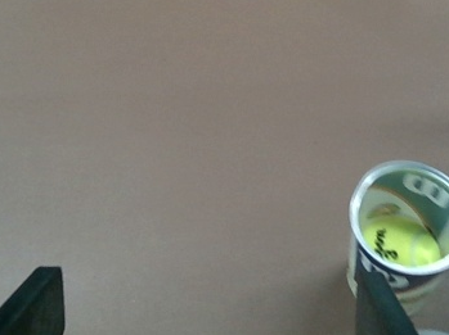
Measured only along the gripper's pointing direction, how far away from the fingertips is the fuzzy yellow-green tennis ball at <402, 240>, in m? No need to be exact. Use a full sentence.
Looking down the gripper's axis, the fingertips are behind the fuzzy yellow-green tennis ball at <402, 240> by 0.18 m.

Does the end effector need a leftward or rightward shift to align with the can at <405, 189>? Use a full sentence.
With the gripper as reference, the can at <405, 189> sits to the right.

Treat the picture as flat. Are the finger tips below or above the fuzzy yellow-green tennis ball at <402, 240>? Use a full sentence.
The finger tips appear below the fuzzy yellow-green tennis ball at <402, 240> in the picture.

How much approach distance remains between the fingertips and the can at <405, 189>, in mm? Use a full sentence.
Only counting the approach direction, the can at <405, 189> is forward of the fingertip plane by 186 mm.

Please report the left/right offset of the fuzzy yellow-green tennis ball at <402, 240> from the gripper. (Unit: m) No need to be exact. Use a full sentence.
Measured sideways from the fingers, the position of the fuzzy yellow-green tennis ball at <402, 240> is 0.12 m right.

